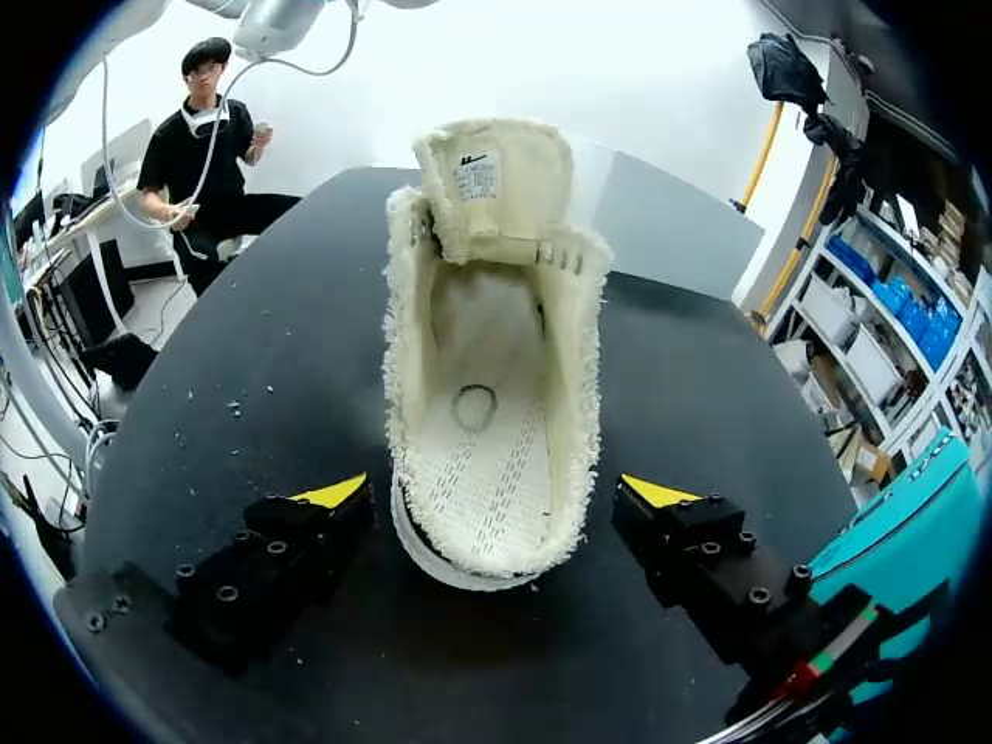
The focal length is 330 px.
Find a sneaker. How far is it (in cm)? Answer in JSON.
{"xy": [489, 357], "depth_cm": 19.5}
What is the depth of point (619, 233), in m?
0.330
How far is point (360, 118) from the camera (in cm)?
97.7
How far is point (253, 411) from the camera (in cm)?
14.1
